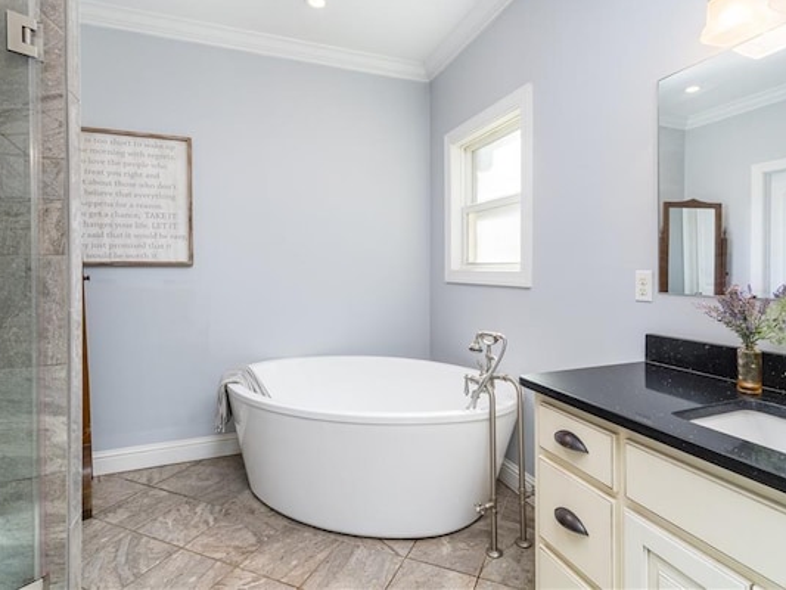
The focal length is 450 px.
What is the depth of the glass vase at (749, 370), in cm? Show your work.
Endpoints: (749, 349), (749, 394)
Actual size ≈ 12.3 cm
Size in the image = 394 - 349 = 45 px
Depth = focal length · actual size / size in the image = 450 · 12.3 / 45 = 123.0 cm
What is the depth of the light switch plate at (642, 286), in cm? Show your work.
Endpoints: (643, 269), (643, 301)
Actual size ≈ 11.9 cm
Size in the image = 301 - 269 = 32 px
Depth = focal length · actual size / size in the image = 450 · 11.9 / 32 = 167.3 cm
